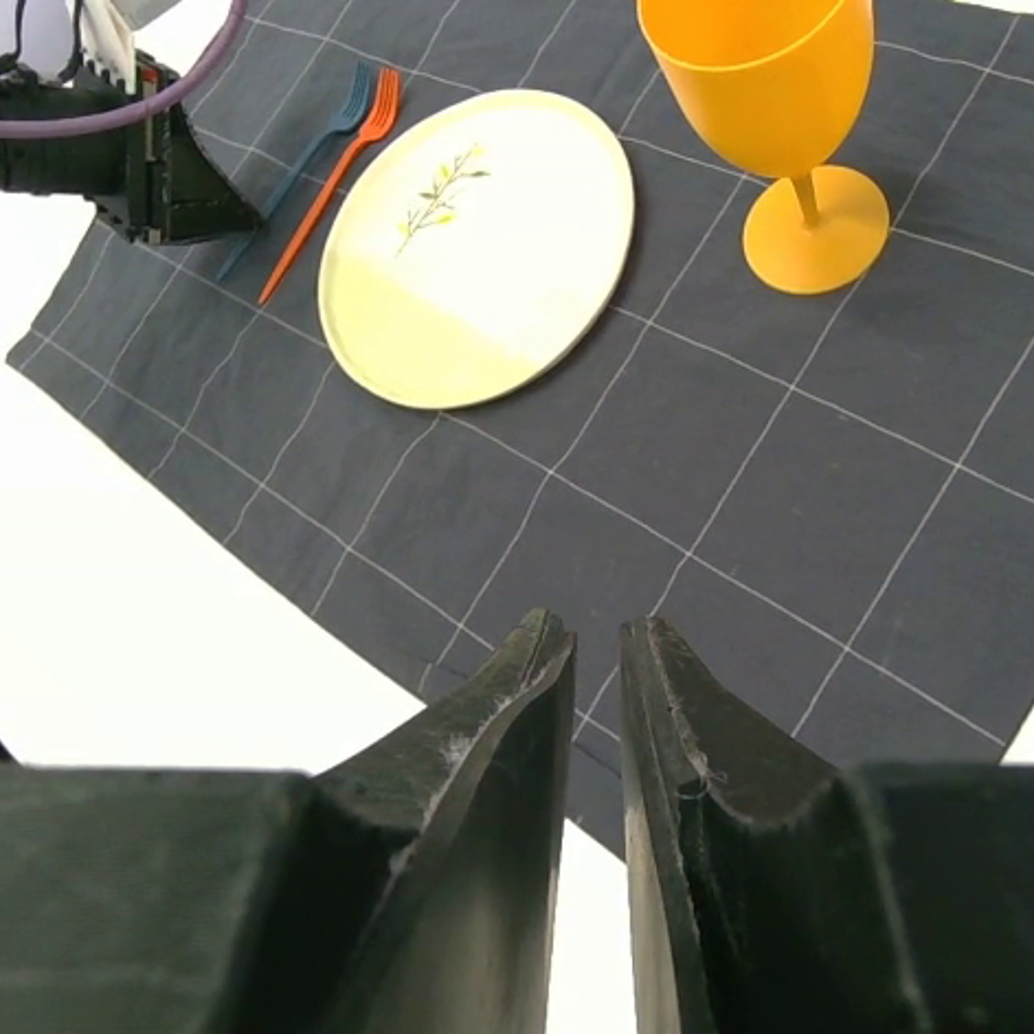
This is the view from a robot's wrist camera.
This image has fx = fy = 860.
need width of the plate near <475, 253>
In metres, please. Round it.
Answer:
Best guess: 0.21 m.
